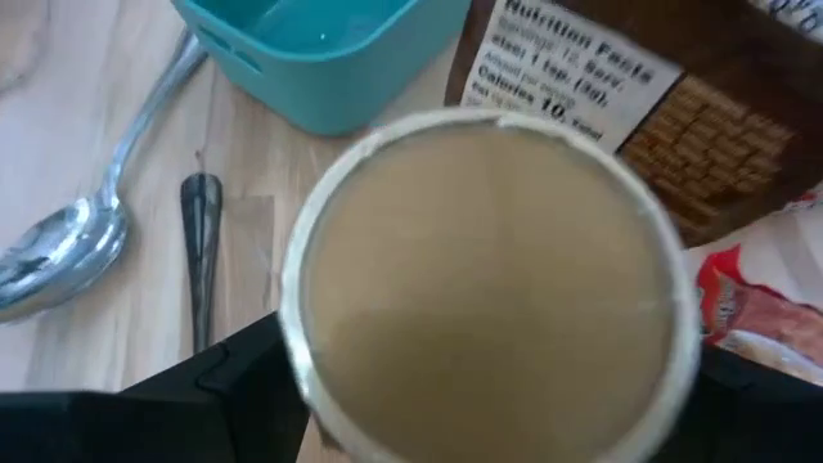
- closer object to fingertips the brown taco seasoning packet @ [682, 79] vs the metal spoon @ [67, 250]: brown taco seasoning packet
